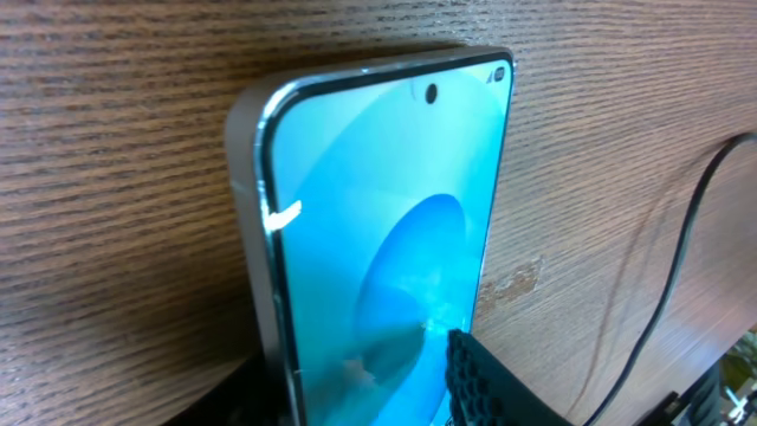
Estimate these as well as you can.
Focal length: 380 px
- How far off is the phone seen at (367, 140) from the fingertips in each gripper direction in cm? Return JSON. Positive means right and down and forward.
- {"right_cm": -0.1, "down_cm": -5.7, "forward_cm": -1.3}
